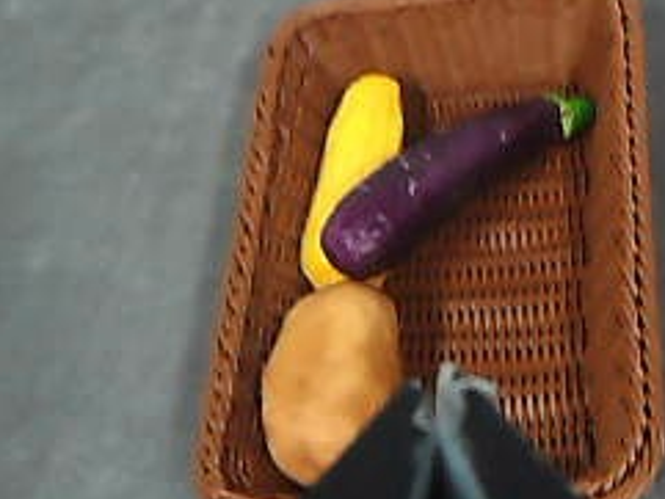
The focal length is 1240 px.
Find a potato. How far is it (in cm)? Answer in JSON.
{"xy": [332, 381], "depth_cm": 50.4}
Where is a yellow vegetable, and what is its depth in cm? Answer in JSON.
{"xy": [351, 169], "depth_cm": 56.9}
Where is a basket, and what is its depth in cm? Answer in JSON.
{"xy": [624, 227], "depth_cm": 52.9}
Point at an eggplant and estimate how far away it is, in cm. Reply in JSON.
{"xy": [448, 183], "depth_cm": 55.3}
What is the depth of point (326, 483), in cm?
10.2
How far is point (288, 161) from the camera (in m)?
0.601
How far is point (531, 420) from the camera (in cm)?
54.6
